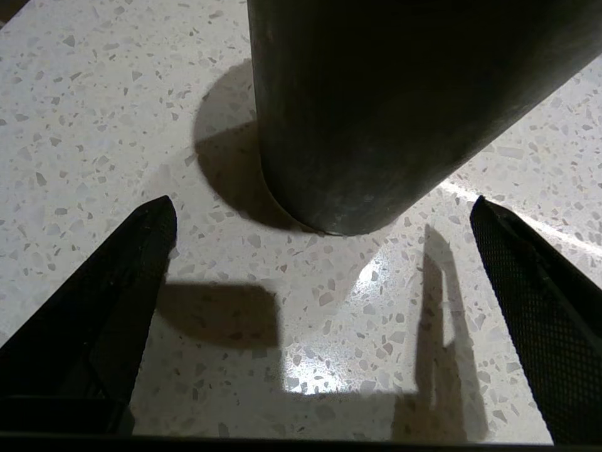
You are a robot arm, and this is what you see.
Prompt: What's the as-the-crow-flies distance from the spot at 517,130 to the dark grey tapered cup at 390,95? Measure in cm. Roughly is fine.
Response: The dark grey tapered cup at 390,95 lies at a distance from the spot at 517,130 of about 13 centimetres.

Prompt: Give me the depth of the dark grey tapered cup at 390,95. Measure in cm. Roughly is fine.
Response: Relative to the camera, the dark grey tapered cup at 390,95 sits at a depth of 7 centimetres.

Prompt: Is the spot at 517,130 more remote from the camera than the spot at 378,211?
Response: yep

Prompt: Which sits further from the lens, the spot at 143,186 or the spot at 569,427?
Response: Comparing how far the spot at 569,427 and the spot at 143,186 are from the camera, the farther is the spot at 143,186.

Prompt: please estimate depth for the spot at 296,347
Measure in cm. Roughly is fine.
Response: The camera sees the spot at 296,347 at a depth of 13 centimetres.

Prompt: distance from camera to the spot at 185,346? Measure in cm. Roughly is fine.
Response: The camera sees the spot at 185,346 at a depth of 13 centimetres.

